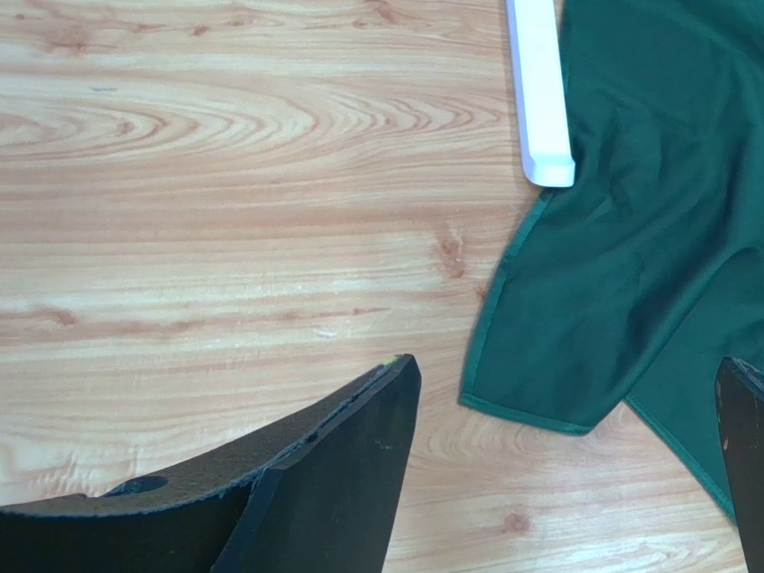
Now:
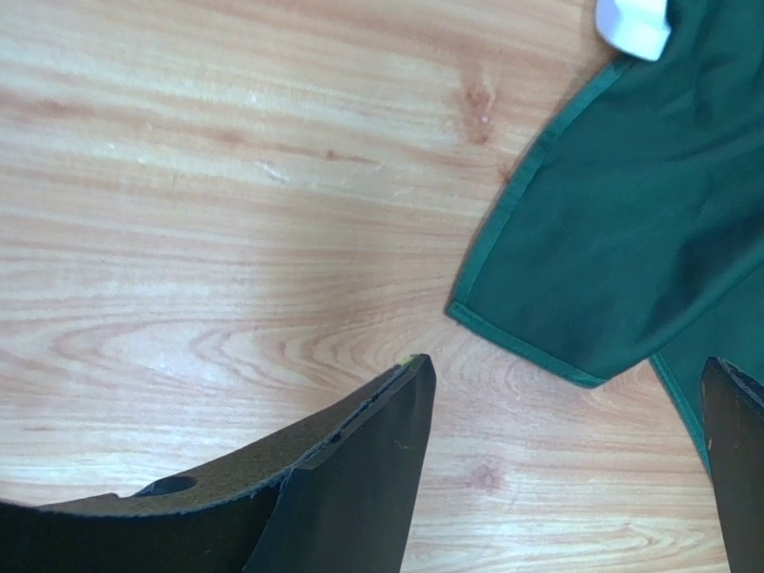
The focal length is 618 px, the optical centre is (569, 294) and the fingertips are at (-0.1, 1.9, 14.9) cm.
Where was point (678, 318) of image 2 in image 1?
[635, 366]
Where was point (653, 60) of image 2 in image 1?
[569, 186]
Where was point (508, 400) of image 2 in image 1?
[520, 459]
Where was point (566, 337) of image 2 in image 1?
[553, 400]
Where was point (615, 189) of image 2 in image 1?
[566, 283]
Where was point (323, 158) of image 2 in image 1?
[352, 315]
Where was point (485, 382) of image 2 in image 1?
[500, 449]
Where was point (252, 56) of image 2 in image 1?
[295, 261]
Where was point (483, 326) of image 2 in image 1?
[488, 406]
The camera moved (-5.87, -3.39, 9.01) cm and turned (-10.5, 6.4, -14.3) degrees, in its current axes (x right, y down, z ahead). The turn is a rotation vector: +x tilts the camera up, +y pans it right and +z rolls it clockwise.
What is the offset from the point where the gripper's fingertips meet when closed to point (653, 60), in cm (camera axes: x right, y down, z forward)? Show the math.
Same point in image 1: (569, 186)
Lens distortion: small
Without the rotation = (569, 186) rotated by (10.5, -6.4, 14.3) degrees = (541, 59)
Parallax in x = 541 − 653 = -112 px
Pixels from centre = 541 − 569 = -28 px
Depth = (focal length × move right − pixels from centre × move ahead) / parallax = (618 × (-5.87) − (-28) × 9.01) / (-112) = (-3627.66 − (-252.28)) / (-112) = -3375.38 / (-112) = 30.1 cm
Right of the camera = (x − centre x) × depth / focal length = (653 − 569) × 30.1 / 618 = 4.1 cm
Down from the camera = (y − centre y) × depth / focal length = (60 − 294) × 30.1 / 618 = -11.4 cm
Offset = (right, down, depth) − fingertips = (4.1, -11.4, 30.1) − (-0.1, 1.9, 14.9) = (4.2, -13.3, 15.2) cm
Would closing now pinch that exact spot? no
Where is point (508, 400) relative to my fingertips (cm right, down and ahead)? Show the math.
Same point in image 1: (520, 459)
Lens distortion: small
Without the rotation = (520, 459) rotated by (10.5, -6.4, 14.3) degrees = (427, 320)
Parallax in x = 427 − 508 = -81 px
Pixels from centre = 427 − 569 = -142 px
Depth = (focal length × move right − pixels from centre × move ahead) / parallax = (618 × (-5.87) − (-142) × 9.01) / (-81) = (-3627.66 − (-1279.42)) / (-81) = -2348.24 / (-81) = 29.0 cm
Right of the camera = (x − centre x) × depth / focal length = (508 − 569) × 29.0 / 618 = -2.9 cm
Down from the camera = (y − centre y) × depth / focal length = (400 − 294) × 29.0 / 618 = 5.0 cm
Offset = (right, down, depth) − fingertips = (-2.9, 5.0, 29.0) − (-0.1, 1.9, 14.9) = (-2.8, 3.1, 14.1) cm
Would closing now pinch that exact spot? no
